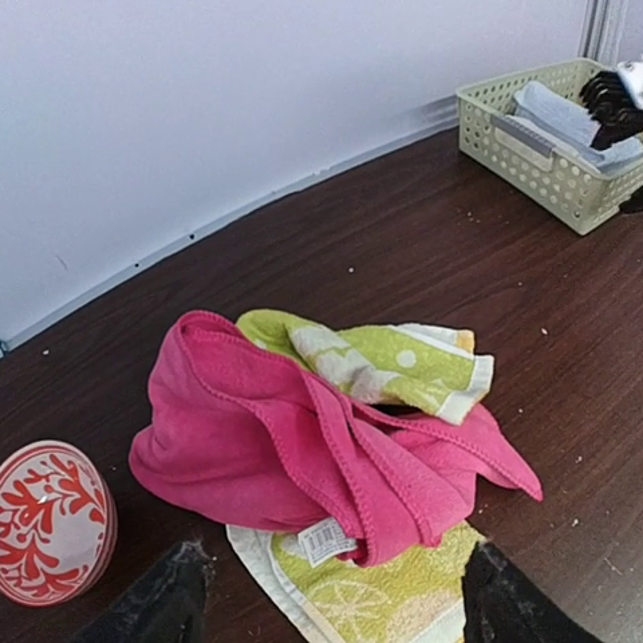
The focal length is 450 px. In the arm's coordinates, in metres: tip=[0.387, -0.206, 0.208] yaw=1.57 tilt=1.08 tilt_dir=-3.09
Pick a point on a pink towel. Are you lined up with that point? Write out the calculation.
Pink towel: at (252, 442)
Going straight down, the gripper lands at: (360, 607)
Error right in the image ≈ -0.058 m
Error up in the image ≈ 0.087 m
Image right, in the arm's axes = (cos(yaw), sin(yaw)) = (cos(1.57), sin(1.57)) = (0.001, 1.000)
Image up, in the arm's axes = (-sin(yaw), cos(yaw)) = (-1.000, 0.001)
Move = error right * image right + error up * image up = -0.058 * (0.001, 1.000) + 0.087 * (-1.000, 0.001) = (-0.087, -0.058) m
Goal = tip + move = (0.387, -0.206) + (-0.087, -0.058) = (0.300, -0.264) m
Length of the move = sqrt((-0.087)^2 + (-0.058)^2) = 0.105 m
Lined up (within 0.02 m)? 0.105 >= 0.02, so no
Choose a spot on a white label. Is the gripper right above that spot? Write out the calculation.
White label: at (323, 541)
Going straight down, the gripper lands at: (360, 607)
Error right in the image ≈ -0.020 m
Error up in the image ≈ 0.037 m
Image right, in the arm's axes = (cos(yaw), sin(yaw)) = (cos(1.57), sin(1.57)) = (0.001, 1.000)
Image up, in the arm's axes = (-sin(yaw), cos(yaw)) = (-1.000, 0.001)
Move = error right * image right + error up * image up = -0.020 * (0.001, 1.000) + 0.037 * (-1.000, 0.001) = (-0.037, -0.020) m
Goal = tip + move = (0.387, -0.206) + (-0.037, -0.020) = (0.350, -0.226) m
Length of the move = sqrt((-0.037)^2 + (-0.020)^2) = 0.042 m
Lined up (within 0.02 m)? 0.042 >= 0.02, so no
